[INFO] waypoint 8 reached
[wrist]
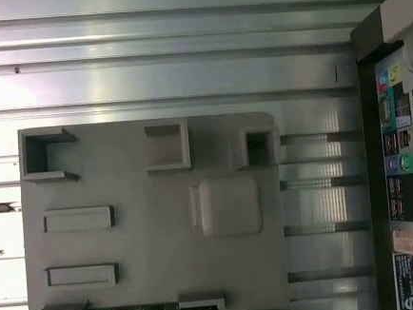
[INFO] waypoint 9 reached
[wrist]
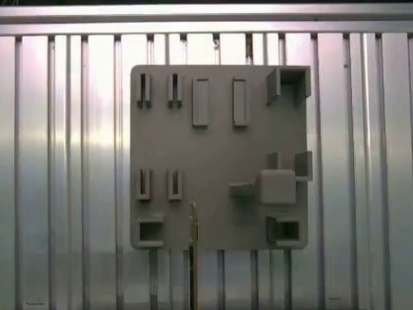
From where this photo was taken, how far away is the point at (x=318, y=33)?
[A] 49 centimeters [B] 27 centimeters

A

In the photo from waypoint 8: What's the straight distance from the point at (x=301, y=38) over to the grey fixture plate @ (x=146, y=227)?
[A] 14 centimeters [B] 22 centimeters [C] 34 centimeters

B

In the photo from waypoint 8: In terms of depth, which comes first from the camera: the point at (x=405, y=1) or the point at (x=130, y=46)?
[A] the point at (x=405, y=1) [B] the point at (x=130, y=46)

A

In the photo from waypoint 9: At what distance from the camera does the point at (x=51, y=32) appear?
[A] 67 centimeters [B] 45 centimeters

B

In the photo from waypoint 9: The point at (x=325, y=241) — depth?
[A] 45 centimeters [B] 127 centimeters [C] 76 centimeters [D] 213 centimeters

A

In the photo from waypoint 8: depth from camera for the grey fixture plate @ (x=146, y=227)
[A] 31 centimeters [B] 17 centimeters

A

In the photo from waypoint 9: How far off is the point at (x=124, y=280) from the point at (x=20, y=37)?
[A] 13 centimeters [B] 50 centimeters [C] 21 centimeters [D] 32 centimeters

D

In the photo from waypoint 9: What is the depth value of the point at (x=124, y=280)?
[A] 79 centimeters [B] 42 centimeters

B

